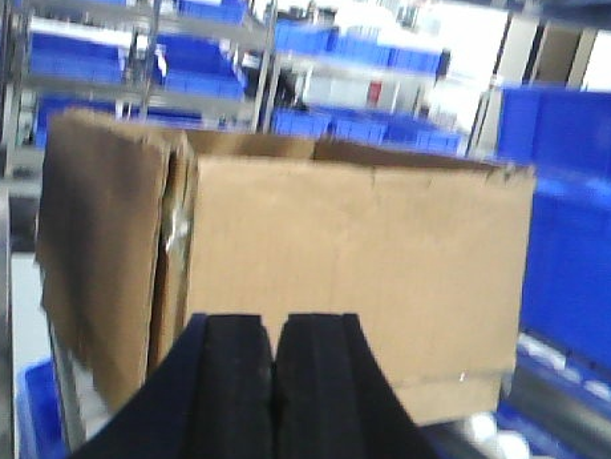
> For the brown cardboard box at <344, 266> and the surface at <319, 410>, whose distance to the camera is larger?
the brown cardboard box at <344, 266>
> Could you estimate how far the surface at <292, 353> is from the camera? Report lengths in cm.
10.3 centimeters
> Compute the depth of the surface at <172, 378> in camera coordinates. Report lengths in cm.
9.5 centimeters
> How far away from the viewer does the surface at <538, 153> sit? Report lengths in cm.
113.9 centimeters
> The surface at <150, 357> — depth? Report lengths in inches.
15.5 inches
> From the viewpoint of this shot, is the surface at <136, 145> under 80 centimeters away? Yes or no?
yes
